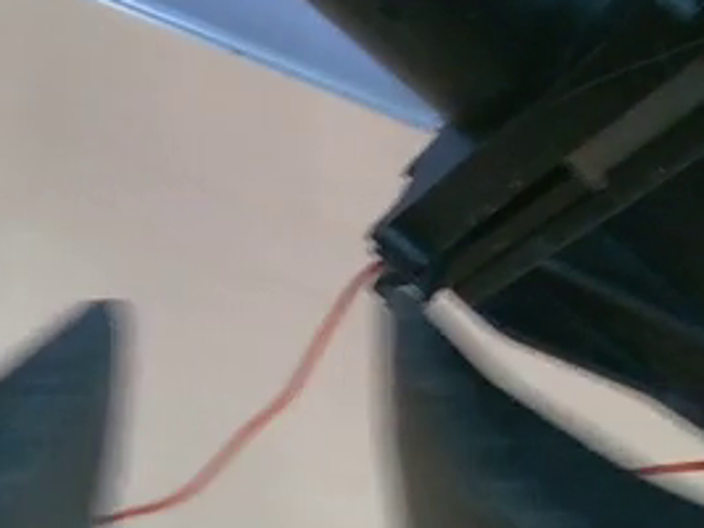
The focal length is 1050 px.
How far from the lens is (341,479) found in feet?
1.507

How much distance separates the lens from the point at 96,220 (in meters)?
0.463

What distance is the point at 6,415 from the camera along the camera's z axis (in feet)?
0.321

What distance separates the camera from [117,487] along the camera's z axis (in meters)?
0.122

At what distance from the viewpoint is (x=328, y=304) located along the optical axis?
51.0 centimetres

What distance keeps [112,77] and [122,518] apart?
227 millimetres

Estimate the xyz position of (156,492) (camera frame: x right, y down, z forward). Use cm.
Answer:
(-7.7, 8.8, 40.9)

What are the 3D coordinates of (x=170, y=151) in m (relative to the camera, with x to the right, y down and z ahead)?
(-0.090, -0.056, 0.510)

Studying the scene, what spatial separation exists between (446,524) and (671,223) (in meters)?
0.132

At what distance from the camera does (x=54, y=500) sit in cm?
9.1

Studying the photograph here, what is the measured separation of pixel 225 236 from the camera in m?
0.499

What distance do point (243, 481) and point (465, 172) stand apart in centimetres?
28.3

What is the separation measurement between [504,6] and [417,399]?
0.081 m

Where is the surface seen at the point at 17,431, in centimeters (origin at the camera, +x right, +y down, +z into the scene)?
(-3.0, 1.5, 9.4)

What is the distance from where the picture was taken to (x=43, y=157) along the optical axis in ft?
1.528

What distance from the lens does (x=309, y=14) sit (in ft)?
1.964
